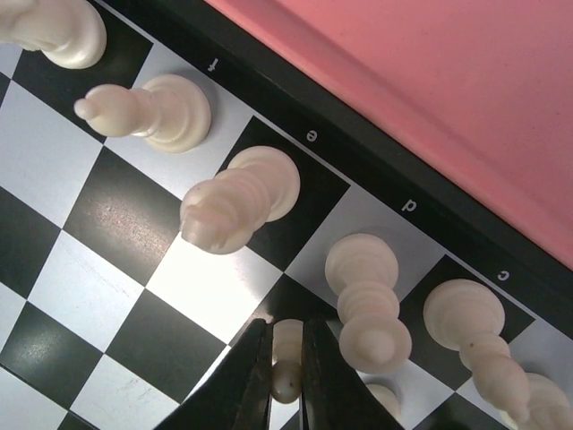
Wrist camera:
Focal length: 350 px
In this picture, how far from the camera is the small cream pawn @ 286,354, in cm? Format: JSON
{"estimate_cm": 9.4}
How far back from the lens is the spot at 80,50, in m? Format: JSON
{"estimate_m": 0.087}
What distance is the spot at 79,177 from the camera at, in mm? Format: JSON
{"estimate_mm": 103}
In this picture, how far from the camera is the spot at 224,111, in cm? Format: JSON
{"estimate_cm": 9.2}
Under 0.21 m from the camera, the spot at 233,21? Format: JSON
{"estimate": true}
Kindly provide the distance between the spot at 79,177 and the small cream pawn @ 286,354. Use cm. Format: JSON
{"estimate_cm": 7.9}
